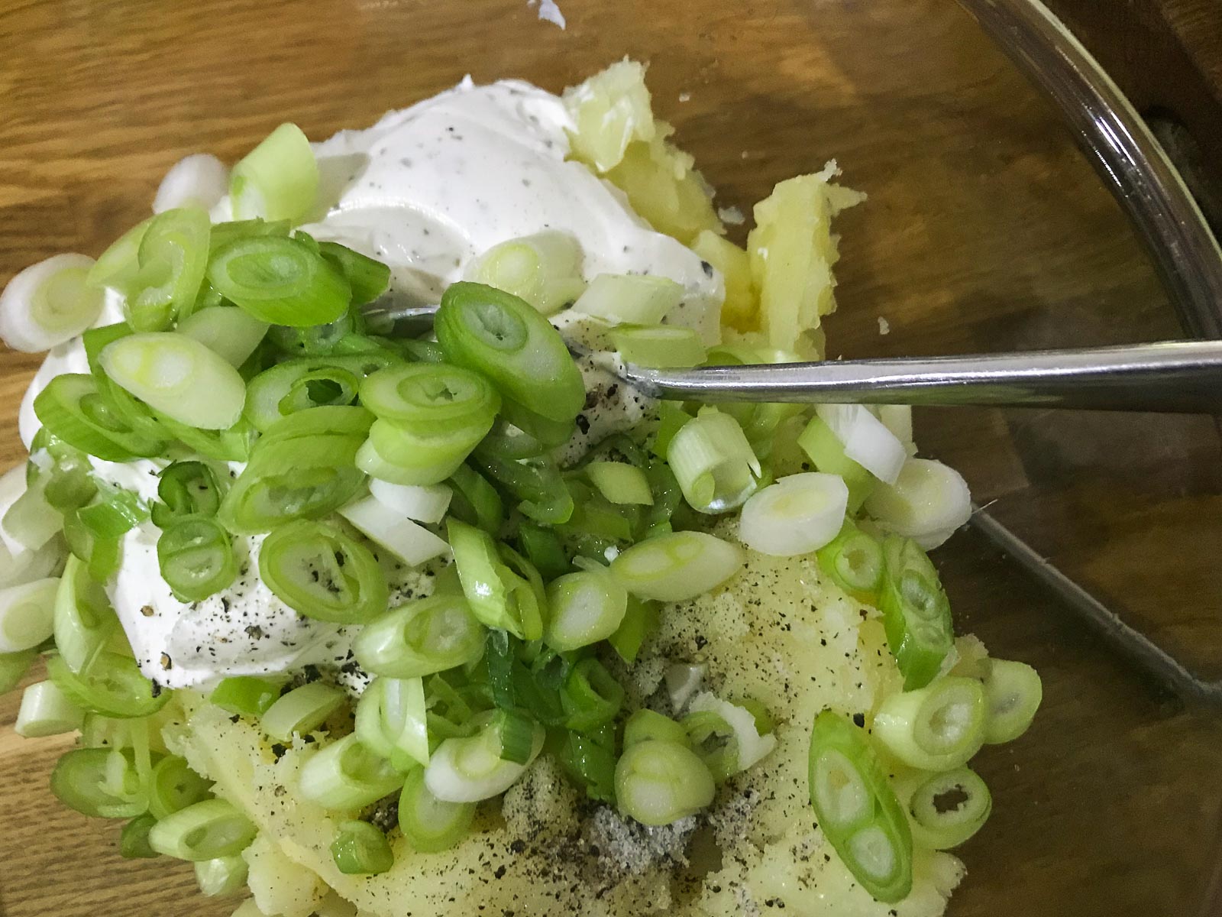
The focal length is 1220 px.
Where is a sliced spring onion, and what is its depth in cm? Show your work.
Location: (858, 808)
Opposite edges: (822, 713), (895, 902)
Size in the image = √((895 − 822)² + (902 − 713)²) = 203 px
Physical size ≈ 2.8 cm
Depth = focal length × physical size ÷ size in the image = 1220 × 2.8 ÷ 203 = 16.8 cm
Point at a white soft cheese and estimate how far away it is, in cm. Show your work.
Location: (425, 246)
Opposite edges: (142, 666), (567, 114)
Size in the image = √((567 − 142)² + (666 − 114)²) = 697 px
Physical size ≈ 11.6 cm
Depth = focal length × physical size ÷ size in the image = 1220 × 11.6 ÷ 697 = 20.3 cm
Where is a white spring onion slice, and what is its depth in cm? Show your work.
Location: (177, 378)
Opposite edges: (107, 346), (242, 406)
Size in the image = √((242 − 107)² + (406 − 346)²) = 148 px
Physical size ≈ 2.1 cm
Depth = focal length × physical size ÷ size in the image = 1220 × 2.1 ÷ 148 = 17.3 cm
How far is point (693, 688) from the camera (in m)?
0.189
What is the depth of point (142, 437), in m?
0.180
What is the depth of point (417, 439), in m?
0.163
